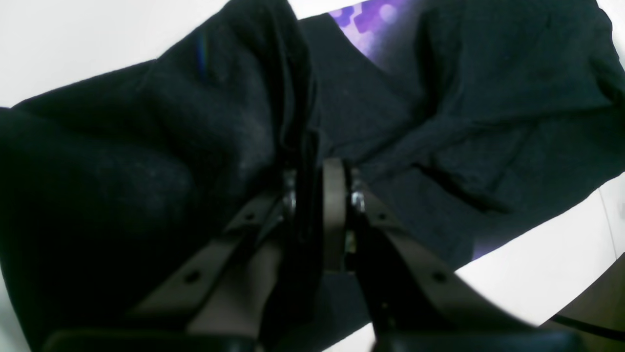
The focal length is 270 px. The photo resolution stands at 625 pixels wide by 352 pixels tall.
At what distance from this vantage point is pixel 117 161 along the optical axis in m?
0.115

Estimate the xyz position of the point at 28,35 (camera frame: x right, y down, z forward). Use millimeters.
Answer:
(-139, -69, 124)

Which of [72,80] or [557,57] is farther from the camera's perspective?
[557,57]

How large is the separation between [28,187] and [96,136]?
3.5cm

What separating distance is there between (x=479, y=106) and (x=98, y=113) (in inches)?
8.05

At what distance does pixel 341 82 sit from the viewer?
0.469ft

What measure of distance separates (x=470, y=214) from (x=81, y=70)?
0.735 feet

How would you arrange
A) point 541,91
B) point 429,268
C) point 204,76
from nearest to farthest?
point 429,268, point 204,76, point 541,91

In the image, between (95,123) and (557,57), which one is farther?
(557,57)

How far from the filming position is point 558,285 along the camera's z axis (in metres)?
0.201

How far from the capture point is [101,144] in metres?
0.120

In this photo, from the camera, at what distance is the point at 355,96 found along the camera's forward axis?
144 millimetres

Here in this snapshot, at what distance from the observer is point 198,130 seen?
11.6 centimetres

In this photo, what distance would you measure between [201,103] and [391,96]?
101 millimetres

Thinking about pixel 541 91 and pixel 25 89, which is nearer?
pixel 25 89

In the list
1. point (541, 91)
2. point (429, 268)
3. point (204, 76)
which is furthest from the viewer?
point (541, 91)

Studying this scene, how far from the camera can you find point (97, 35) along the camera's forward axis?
13.0 centimetres

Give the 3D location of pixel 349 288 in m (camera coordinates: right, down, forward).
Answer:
(0.017, 0.058, 0.141)

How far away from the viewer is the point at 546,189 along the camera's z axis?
0.191m

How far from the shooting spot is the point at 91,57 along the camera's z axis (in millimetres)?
129

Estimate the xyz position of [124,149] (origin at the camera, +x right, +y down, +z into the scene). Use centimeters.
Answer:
(-8.6, -1.3, 11.7)

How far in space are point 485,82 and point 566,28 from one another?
10.8 centimetres

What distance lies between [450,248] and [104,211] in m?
0.177
